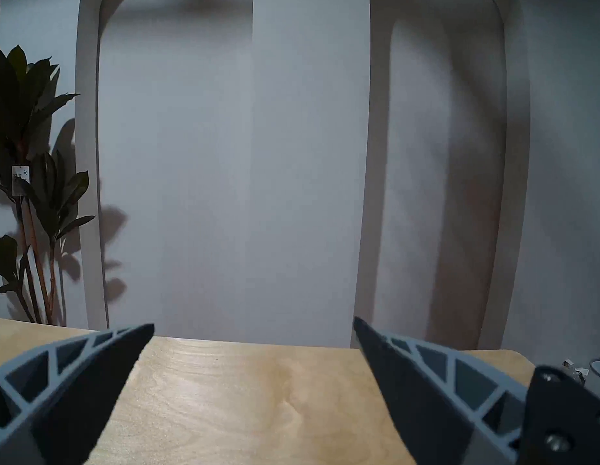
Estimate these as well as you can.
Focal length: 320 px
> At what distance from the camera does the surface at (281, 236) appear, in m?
About 1.39 metres
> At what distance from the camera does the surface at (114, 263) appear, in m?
About 1.53 metres
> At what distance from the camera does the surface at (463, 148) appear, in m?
About 1.61 metres
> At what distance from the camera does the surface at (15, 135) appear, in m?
About 1.03 metres
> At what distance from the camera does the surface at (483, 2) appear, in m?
About 1.51 metres
